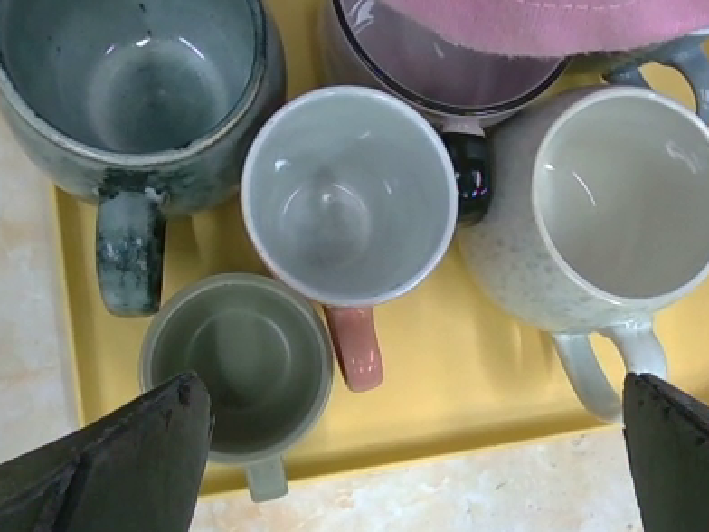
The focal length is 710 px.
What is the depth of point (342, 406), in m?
0.31
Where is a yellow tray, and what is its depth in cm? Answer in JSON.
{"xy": [478, 380], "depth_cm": 32.2}
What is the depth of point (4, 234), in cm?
27.9
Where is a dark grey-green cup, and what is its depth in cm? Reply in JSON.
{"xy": [136, 64], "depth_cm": 28.3}
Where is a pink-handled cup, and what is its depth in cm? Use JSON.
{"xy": [349, 181], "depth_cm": 29.4}
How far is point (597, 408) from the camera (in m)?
0.29
